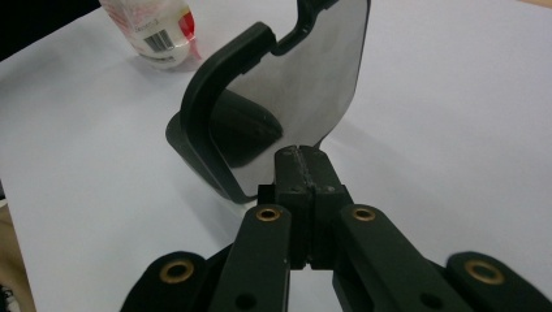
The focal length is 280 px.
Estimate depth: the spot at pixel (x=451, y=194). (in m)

0.193 m

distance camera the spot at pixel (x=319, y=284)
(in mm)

180 mm

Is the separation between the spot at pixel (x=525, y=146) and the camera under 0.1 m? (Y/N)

N

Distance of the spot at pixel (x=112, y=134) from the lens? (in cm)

30.2 cm

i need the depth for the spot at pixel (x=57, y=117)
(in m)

0.338 m

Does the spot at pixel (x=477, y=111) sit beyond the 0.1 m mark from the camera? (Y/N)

Y

